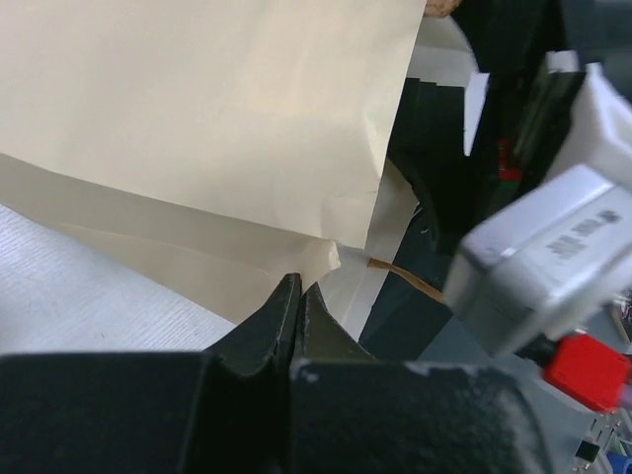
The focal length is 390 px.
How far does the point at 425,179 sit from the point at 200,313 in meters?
0.242

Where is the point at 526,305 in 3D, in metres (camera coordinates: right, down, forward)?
(0.045, 0.014, 0.082)

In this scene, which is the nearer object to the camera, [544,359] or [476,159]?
[544,359]

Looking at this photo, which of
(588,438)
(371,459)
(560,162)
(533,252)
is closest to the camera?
(371,459)

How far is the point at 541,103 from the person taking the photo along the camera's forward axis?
0.376 ft

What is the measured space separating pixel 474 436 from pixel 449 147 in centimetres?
18.3

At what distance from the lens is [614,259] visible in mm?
80

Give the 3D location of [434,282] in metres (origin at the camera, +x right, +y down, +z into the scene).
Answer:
(0.152, 0.052, 0.491)

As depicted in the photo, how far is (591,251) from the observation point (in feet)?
0.263

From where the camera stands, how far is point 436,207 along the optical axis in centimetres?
18.4

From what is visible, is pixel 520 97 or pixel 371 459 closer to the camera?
pixel 371 459

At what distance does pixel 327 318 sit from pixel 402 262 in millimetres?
379

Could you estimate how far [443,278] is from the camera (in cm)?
49.9

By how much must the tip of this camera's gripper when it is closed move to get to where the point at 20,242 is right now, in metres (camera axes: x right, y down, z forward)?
(-0.213, -0.016, 0.135)

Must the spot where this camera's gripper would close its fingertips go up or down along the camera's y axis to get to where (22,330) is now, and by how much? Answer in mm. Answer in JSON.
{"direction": "down", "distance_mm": 48}

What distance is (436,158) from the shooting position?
19.0 centimetres

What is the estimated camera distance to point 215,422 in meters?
0.041

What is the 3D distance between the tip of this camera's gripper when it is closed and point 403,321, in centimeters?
34.2

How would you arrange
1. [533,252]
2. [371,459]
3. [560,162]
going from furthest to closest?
1. [560,162]
2. [533,252]
3. [371,459]

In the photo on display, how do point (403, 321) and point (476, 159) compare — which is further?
point (403, 321)

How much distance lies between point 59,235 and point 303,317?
27.6 centimetres

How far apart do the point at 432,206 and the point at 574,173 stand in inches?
3.68

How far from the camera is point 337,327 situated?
0.311ft

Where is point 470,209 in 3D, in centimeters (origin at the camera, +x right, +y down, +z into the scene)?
(7.3, -1.5, 18.2)

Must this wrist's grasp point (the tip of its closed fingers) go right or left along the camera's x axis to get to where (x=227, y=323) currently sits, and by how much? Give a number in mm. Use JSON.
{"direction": "left", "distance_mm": 75}

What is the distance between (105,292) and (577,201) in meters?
0.323

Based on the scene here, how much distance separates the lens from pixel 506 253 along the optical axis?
8.4 centimetres
